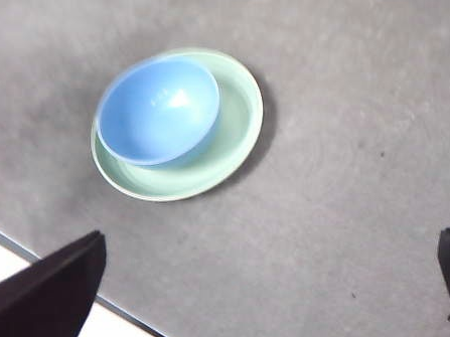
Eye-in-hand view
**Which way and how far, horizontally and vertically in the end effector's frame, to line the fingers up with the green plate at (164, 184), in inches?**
left 4.7 inches / down 6.3 inches

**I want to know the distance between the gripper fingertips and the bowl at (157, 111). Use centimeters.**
43.9 centimeters

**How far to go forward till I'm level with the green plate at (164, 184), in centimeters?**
34.3 centimeters

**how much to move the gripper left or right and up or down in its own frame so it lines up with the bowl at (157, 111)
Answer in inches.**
left 5.3 inches / down 3.7 inches

